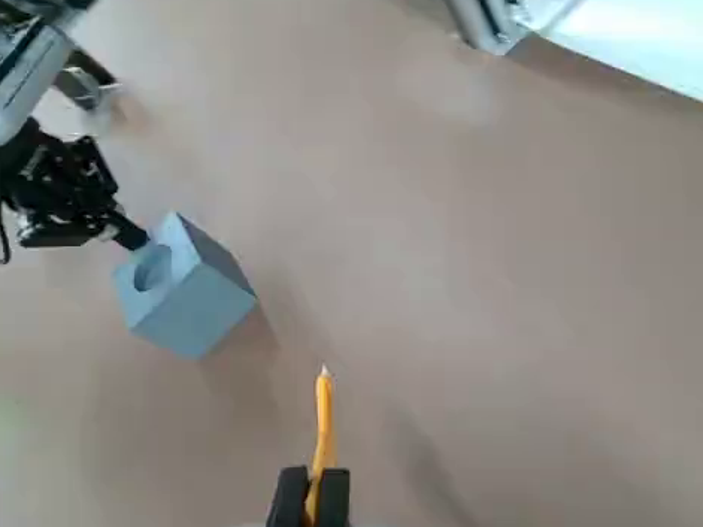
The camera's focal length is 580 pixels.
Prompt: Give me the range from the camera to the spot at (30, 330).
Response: 0.770 m

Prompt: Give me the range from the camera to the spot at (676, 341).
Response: 0.334 m

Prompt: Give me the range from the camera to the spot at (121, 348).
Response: 0.632 m

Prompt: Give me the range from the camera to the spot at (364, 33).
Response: 0.690 m

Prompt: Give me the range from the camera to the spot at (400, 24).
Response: 0.659 m

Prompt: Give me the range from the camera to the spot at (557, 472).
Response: 0.331 m

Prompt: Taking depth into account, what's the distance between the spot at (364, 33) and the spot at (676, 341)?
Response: 0.506 m

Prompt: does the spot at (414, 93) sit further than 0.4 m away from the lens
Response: yes

